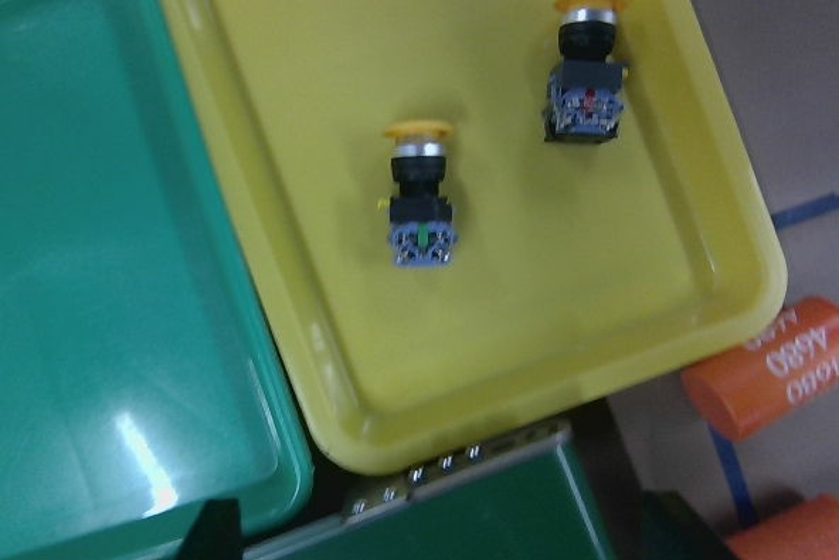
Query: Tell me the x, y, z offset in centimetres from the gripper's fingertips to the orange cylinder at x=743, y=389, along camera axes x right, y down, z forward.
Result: (16.9, 0.2, 17.5)
